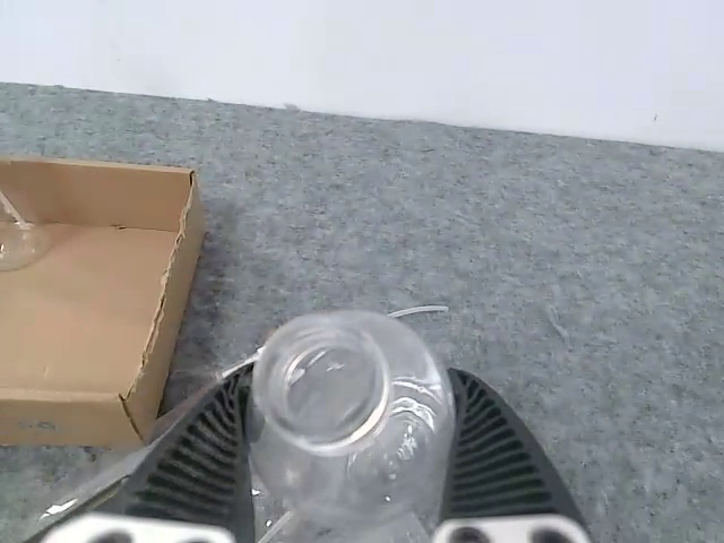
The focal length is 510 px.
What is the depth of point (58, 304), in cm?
29.4
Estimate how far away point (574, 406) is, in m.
0.277
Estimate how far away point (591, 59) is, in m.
0.382
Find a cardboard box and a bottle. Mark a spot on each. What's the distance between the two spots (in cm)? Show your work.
Cardboard box: pixel (92, 316), depth ≈ 29.1 cm
Bottle: pixel (351, 424), depth ≈ 10.7 cm
Difference across the image ≈ 14.9 cm
Depth difference = 29.1 - 10.7 = 18.4 cm
Distance = sqrt(difference across the image^2 + depth difference^2) = sqrt(14.9^2 + 18.4^2) = 23.7 cm
